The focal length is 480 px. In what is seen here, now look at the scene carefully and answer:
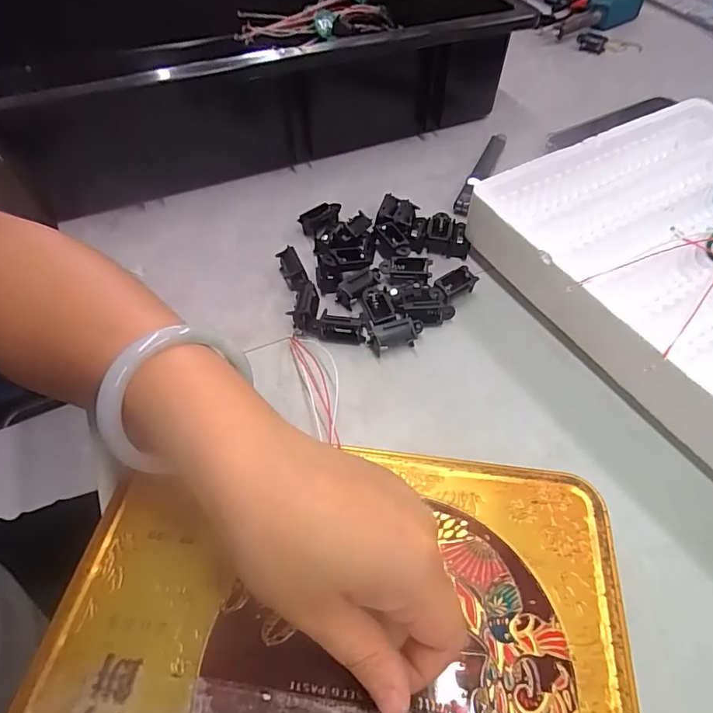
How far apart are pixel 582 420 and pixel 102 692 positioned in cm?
25.7

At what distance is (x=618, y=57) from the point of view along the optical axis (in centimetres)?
56.4

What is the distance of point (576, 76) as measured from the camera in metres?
0.548

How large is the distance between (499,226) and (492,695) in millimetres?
258

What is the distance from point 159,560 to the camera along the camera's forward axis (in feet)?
0.724

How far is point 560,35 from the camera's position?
58.8 cm

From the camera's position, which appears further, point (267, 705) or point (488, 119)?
point (488, 119)

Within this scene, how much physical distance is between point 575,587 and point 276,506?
141 millimetres

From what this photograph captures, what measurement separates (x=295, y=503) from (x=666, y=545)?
19.0cm

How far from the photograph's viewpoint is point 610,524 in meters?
0.225

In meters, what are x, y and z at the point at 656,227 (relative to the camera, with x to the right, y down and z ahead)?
(0.210, -0.090, 0.328)

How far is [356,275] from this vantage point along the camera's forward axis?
32.8cm

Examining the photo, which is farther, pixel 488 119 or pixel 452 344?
pixel 488 119

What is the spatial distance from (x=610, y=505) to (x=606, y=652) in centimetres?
7.2

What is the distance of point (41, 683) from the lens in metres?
0.191

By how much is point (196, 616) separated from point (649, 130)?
453 mm

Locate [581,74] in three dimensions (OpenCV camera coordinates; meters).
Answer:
(0.260, -0.323, 0.552)

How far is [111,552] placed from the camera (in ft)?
0.732

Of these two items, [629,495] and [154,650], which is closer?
[154,650]

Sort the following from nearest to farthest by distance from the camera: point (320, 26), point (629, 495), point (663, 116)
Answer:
1. point (629, 495)
2. point (663, 116)
3. point (320, 26)

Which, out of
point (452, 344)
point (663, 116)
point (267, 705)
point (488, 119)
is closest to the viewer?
point (267, 705)

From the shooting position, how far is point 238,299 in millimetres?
336

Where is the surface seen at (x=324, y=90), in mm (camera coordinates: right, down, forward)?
(-31, -269, 502)
